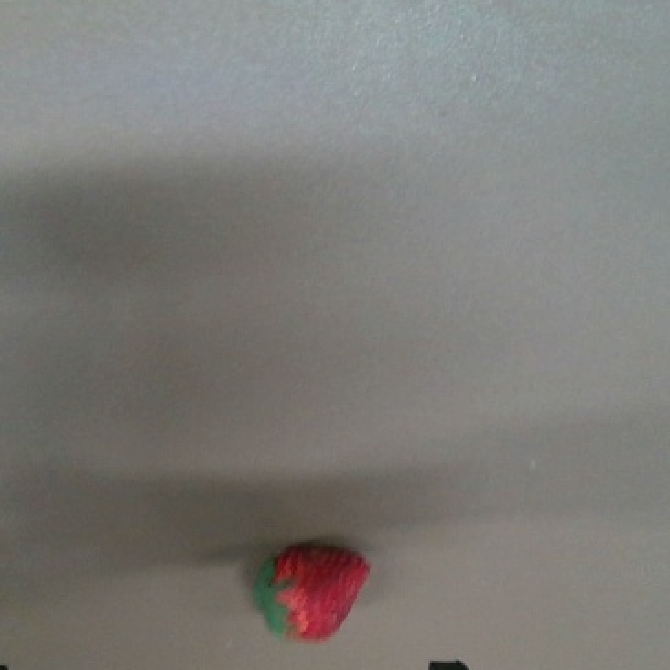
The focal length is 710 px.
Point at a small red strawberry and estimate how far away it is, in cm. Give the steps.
Location: (306, 590)
Opposite edges: (284, 634), (328, 546)
Span in the image = √((328 - 284)² + (634 - 546)²) = 98 px
Physical span ≈ 3.3 cm
Depth = focal length · physical span / span in the image = 710 · 3.3 / 98 = 23.9 cm
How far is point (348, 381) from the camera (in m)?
0.23
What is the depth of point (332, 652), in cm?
26.8
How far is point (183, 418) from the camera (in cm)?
23.0
